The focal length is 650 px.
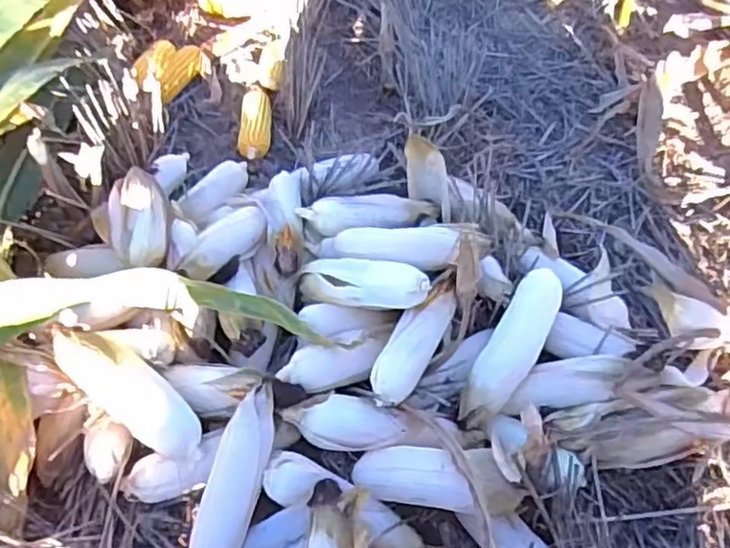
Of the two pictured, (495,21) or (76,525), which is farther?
(495,21)

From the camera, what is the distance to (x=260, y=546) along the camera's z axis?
736 millimetres

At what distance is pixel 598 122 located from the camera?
1142 millimetres

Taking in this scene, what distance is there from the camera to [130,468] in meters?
0.804

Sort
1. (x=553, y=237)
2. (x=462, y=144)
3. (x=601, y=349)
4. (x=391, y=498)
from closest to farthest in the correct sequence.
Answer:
1. (x=391, y=498)
2. (x=601, y=349)
3. (x=553, y=237)
4. (x=462, y=144)

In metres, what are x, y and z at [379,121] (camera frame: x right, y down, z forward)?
(0.029, -0.295, 1.252)

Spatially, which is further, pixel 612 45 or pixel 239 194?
pixel 612 45

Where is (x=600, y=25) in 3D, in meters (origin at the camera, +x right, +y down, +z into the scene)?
(0.476, -0.503, 1.310)

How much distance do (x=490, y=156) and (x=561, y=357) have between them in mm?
409

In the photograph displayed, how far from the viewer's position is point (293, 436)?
806mm

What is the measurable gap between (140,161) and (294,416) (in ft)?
1.851

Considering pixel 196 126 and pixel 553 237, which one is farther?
pixel 196 126

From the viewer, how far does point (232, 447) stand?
2.454 ft

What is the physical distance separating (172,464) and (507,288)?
484 millimetres

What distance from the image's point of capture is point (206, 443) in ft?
2.583

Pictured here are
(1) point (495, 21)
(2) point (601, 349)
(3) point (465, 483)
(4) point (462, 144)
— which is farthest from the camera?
(1) point (495, 21)

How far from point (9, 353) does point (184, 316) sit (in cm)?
21.2

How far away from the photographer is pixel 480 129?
3.752ft

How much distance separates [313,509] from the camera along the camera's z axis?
728 millimetres

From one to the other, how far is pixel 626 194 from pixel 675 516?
0.511 m

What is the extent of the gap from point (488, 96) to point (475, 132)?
0.456 ft

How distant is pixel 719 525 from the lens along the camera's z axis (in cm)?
74.9

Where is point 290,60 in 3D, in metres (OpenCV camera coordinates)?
(-0.130, -0.375, 1.138)
